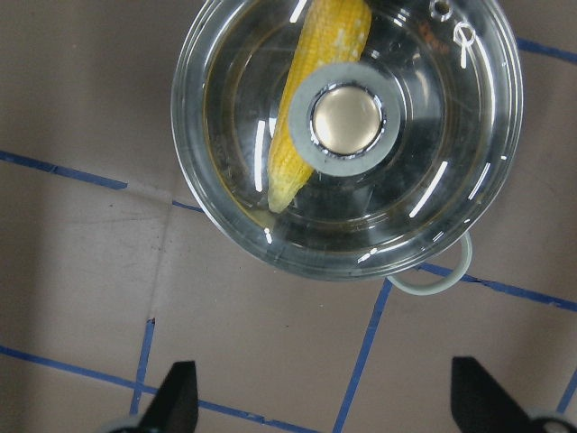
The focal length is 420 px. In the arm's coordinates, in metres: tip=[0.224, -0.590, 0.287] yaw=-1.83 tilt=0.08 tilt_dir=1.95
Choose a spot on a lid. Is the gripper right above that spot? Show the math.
Lid: pixel (388, 101)
Spot straight below the gripper: (319, 256)
Offset right in the image ~ 0.042 m
Offset up in the image ~ 0.110 m
Image right, in the arm's axes = (cos(yaw), sin(yaw)) = (cos(-1.83), sin(-1.83)) = (-0.256, -0.967)
Image up, in the arm's axes = (-sin(yaw), cos(yaw)) = (0.967, -0.256)
Move = offset right * image right + offset up * image up = 0.042 * (-0.256, -0.967) + 0.110 * (0.967, -0.256) = (0.096, -0.069) m
Target = tip + move = (0.224, -0.590) + (0.096, -0.069) = (0.320, -0.659) m
Distance to move = sqrt(0.096**2 + (-0.069)**2) = 0.118 m
Lined up (within 0.02 m)? 0.118 >= 0.02, so no
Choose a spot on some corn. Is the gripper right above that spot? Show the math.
Corn: pixel (337, 24)
Spot straight below the gripper: (319, 256)
Offset right in the image ~ 0.016 m
Offset up in the image ~ 0.173 m
Image right, in the arm's axes = (cos(yaw), sin(yaw)) = (cos(-1.83), sin(-1.83)) = (-0.256, -0.967)
Image up, in the arm's axes = (-sin(yaw), cos(yaw)) = (0.967, -0.256)
Move = offset right * image right + offset up * image up = 0.016 * (-0.256, -0.967) + 0.173 * (0.967, -0.256) = (0.163, -0.060) m
Target = tip + move = (0.224, -0.590) + (0.163, -0.060) = (0.387, -0.650) m
Distance to move = sqrt(0.163**2 + (-0.060)**2) = 0.174 m
Lined up (within 0.02 m)? 0.174 >= 0.02, so no
